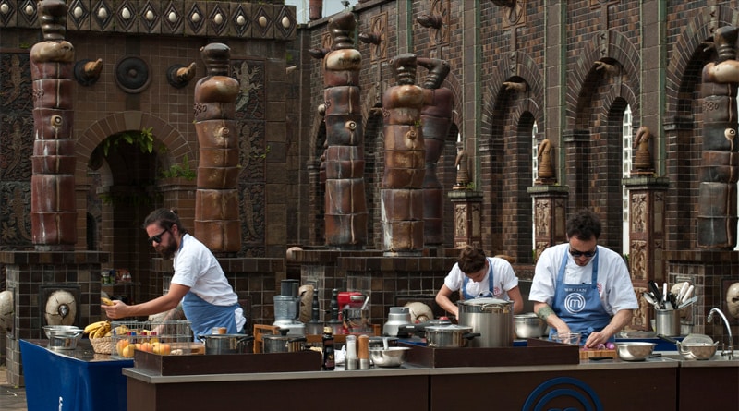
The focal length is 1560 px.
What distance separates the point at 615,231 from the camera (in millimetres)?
29516

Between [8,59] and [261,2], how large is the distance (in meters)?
3.72

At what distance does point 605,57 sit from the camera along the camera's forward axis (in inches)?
1150

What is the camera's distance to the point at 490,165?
34000 mm

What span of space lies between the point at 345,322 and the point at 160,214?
2.49 metres

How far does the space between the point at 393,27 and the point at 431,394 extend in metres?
30.7

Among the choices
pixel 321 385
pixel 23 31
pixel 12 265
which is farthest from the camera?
pixel 23 31

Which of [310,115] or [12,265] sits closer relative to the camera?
[12,265]

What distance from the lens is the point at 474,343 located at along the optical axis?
9016 millimetres

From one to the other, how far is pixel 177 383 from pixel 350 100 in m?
10.5

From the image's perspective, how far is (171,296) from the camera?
32.2 ft

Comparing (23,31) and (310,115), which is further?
(310,115)

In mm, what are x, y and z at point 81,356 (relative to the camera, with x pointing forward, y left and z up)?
(9750, 1794, -945)

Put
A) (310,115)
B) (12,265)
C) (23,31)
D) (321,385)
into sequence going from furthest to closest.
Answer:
1. (310,115)
2. (23,31)
3. (12,265)
4. (321,385)

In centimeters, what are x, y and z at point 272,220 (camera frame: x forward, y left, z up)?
(2264, 141, -21)

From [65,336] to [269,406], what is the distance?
2.27 m

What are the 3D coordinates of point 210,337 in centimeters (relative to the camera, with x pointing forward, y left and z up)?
(858, 87, -72)

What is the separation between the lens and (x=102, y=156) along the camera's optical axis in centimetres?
2380

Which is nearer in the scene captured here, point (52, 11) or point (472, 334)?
point (472, 334)

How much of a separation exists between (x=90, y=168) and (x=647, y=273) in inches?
371

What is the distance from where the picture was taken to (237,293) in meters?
17.6

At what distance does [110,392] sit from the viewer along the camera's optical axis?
9281 millimetres

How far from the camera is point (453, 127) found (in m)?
36.5
